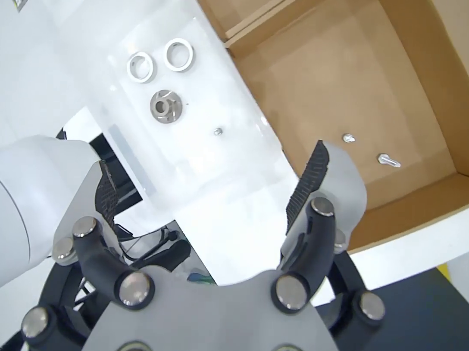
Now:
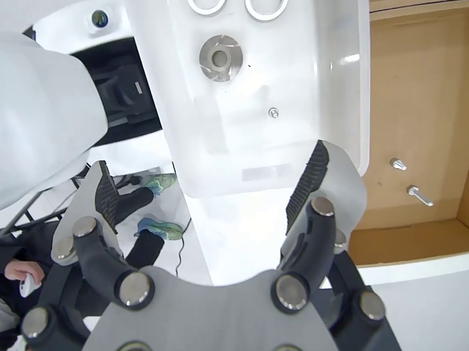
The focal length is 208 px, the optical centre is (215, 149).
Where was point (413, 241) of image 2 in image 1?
[408, 210]
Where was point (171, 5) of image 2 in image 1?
[124, 85]
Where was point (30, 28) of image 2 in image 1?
[61, 129]
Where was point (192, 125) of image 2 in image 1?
[165, 164]
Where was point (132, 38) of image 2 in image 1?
hidden
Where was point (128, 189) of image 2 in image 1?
[167, 244]
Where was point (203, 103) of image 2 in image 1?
[167, 144]
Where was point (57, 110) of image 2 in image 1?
[66, 180]
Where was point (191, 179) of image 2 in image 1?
[157, 203]
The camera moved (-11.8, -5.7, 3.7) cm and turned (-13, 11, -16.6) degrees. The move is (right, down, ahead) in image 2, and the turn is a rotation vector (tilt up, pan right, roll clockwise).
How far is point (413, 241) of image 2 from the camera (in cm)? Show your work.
In image 1: (408, 210)
Lens distortion: too large to triangulate
Depth by eye: about 28.4 cm
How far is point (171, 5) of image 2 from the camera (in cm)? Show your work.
In image 1: (124, 85)
Lens distortion: small
Without the rotation = (124, 85) rotated by (13, -11, 16.6) degrees = (92, -19)
Parallax in x = 92 - 171 = -79 px
Pixels from centre = 92 - 215 = -123 px
Depth = (focal length * move right - pixels from centre * move ahead) / parallax = (208 * (-11.8) - (-123) * 3.7) / (-79) = (-2454.4 - (-455.1)) / (-79) = -1999.3 / (-79) = 25.3 cm
